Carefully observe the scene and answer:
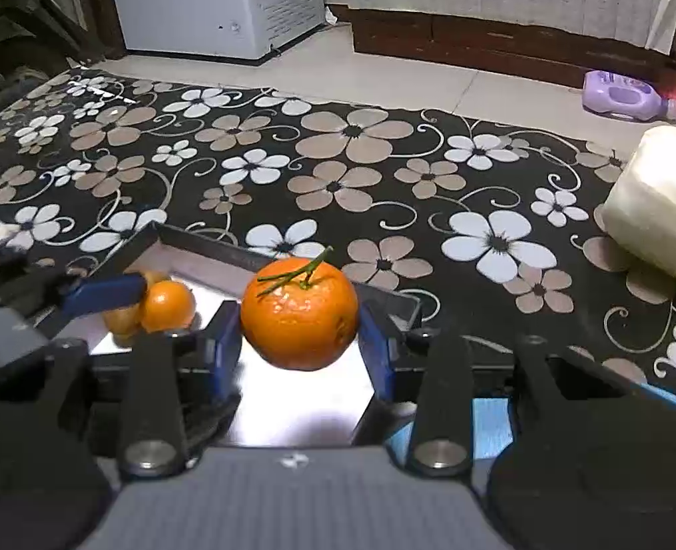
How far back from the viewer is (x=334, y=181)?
0.382m

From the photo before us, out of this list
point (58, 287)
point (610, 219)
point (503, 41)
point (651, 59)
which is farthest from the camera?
point (503, 41)

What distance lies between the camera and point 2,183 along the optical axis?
1.374 feet

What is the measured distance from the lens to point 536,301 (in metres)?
0.280

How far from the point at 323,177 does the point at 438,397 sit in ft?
1.074

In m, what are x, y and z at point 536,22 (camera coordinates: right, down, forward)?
(0.664, -0.783, 1.359)

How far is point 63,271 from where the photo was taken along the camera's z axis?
0.635 feet

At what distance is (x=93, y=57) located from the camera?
1.262 meters

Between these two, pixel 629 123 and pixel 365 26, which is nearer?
pixel 629 123

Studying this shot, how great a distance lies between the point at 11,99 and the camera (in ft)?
3.296

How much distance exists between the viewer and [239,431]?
0.230 m

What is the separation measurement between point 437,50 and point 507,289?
1.571 meters

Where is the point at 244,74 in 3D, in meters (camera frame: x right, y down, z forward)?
(-0.345, -0.744, 1.717)

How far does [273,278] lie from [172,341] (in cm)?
4.8

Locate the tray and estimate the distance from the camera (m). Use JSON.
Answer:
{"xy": [216, 256], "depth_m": 0.278}

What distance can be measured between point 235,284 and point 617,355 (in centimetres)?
22.2

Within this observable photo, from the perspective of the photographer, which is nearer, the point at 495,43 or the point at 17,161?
the point at 17,161

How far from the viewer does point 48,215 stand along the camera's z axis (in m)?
0.376
